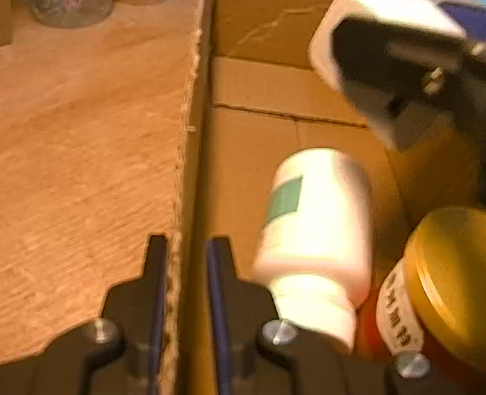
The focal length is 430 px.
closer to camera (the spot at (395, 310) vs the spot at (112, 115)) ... the spot at (395, 310)
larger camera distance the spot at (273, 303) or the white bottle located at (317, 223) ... the white bottle located at (317, 223)
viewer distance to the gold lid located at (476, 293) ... 10.2 cm
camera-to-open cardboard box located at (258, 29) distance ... 25.8 cm
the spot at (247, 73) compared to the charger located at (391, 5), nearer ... the charger located at (391, 5)
